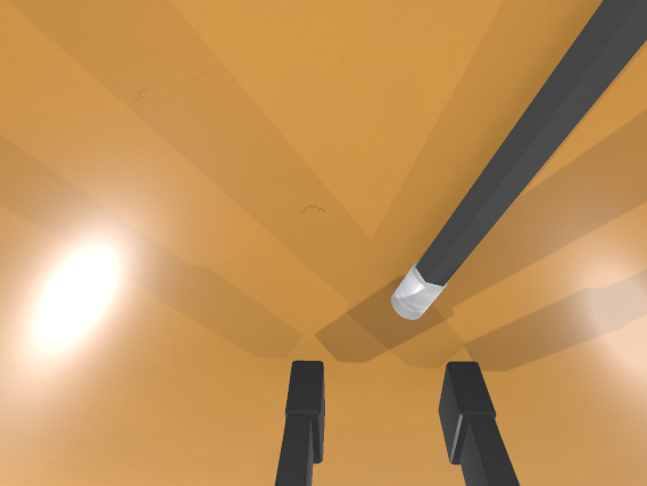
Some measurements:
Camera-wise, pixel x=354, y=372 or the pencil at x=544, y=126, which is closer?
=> The pencil at x=544, y=126
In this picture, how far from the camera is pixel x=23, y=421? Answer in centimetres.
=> 15.8 centimetres
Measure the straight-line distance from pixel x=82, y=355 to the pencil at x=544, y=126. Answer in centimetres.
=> 12.4 centimetres
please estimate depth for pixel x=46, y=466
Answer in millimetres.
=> 197 millimetres
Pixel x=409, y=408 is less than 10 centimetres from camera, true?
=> No
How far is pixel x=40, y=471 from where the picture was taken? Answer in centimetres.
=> 20.4 centimetres
